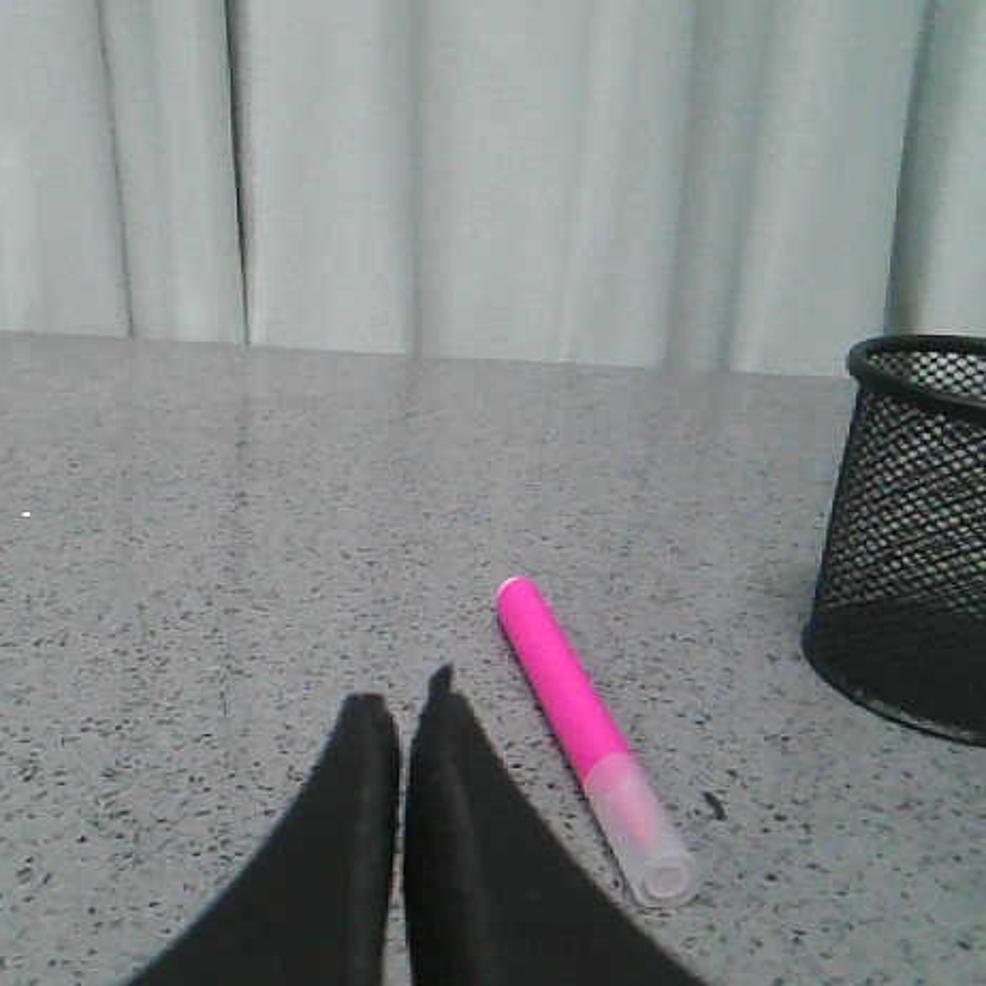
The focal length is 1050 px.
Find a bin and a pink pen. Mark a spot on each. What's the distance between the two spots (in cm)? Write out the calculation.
Bin: pixel (969, 538), depth ≈ 28.3 cm
Pink pen: pixel (585, 733), depth ≈ 26.8 cm
Difference across the image ≈ 11.5 cm
Depth difference = 28.3 - 26.8 = 1.5 cm
Distance = √(difference across the image² + depth difference²) = √(11.5² + 1.5²) = 11.6 cm
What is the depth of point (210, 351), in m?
0.64
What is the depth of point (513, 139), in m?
0.64
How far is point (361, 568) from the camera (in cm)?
37.7
